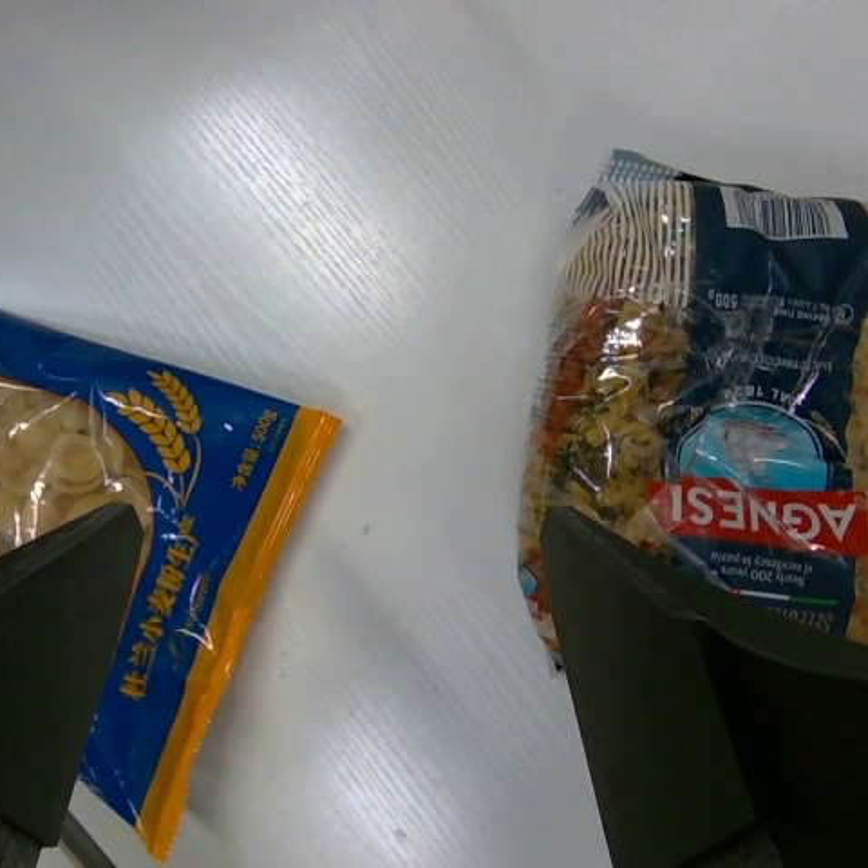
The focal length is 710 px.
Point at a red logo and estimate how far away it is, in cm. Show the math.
Pixel: (693, 507)
Edge pixels: (650, 505), (866, 524)
Size in pixels = √((866 − 650)² + (524 − 505)²) = 217 px
Real size ≈ 7.1 cm
Distance = focal length × real size ÷ size in pixels = 710 × 7.1 ÷ 217 = 23.2 cm
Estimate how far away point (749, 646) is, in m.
0.075
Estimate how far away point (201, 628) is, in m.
0.289
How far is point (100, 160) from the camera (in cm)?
30.6
